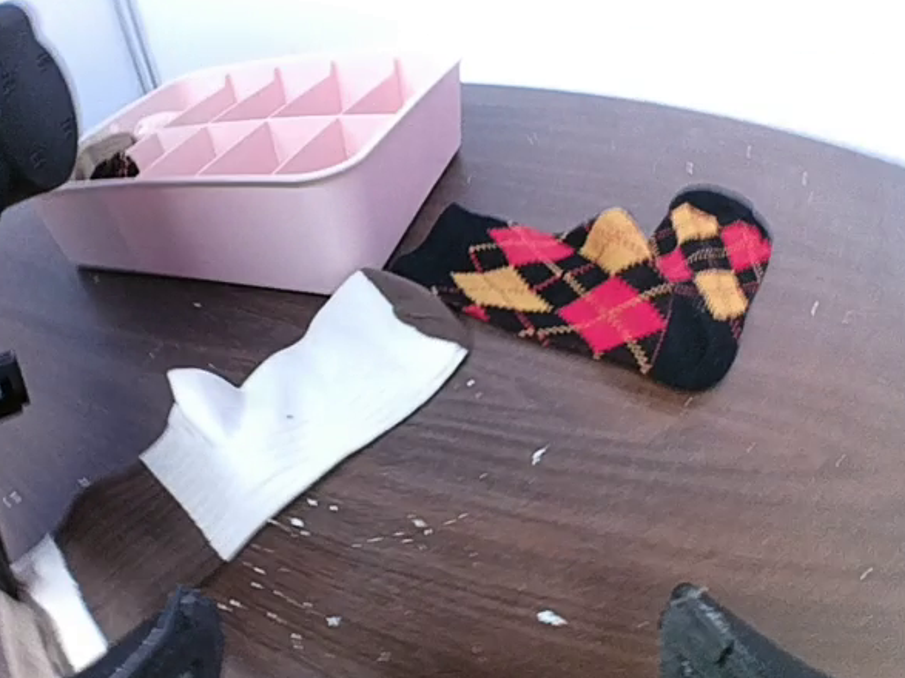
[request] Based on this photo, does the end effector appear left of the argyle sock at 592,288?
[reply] Yes
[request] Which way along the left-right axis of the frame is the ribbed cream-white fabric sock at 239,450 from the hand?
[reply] Left
